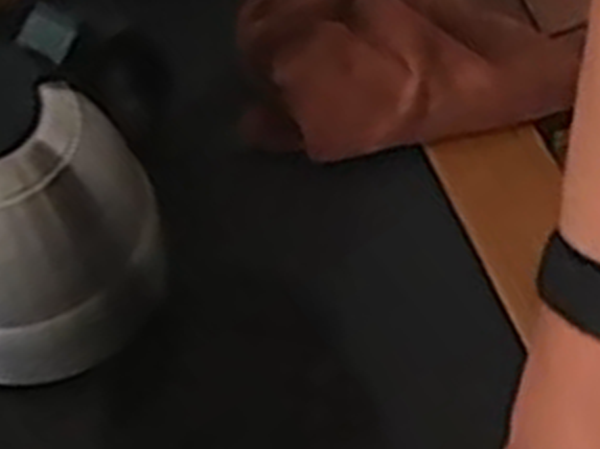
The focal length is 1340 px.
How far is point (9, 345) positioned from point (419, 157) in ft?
0.83

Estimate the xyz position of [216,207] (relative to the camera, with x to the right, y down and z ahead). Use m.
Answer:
(-0.046, -0.010, 0.762)

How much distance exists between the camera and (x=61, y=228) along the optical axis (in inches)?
24.84

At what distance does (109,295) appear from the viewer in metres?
0.68

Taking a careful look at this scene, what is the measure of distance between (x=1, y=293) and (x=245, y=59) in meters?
0.21

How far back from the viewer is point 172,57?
765 mm

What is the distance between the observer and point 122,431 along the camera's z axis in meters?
0.71

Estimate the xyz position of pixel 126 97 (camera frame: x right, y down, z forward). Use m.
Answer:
(-0.095, -0.071, 0.750)

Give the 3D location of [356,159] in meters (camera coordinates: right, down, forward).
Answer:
(0.033, -0.038, 0.775)

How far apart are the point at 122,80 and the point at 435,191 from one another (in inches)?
7.40

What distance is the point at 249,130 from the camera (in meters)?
0.77

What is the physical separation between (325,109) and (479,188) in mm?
99

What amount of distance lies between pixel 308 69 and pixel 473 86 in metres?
0.09

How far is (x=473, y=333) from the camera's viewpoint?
726 millimetres

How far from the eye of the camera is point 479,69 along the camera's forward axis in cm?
75.1

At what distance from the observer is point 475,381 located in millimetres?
704

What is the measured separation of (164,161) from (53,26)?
0.14m

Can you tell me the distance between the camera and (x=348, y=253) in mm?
763
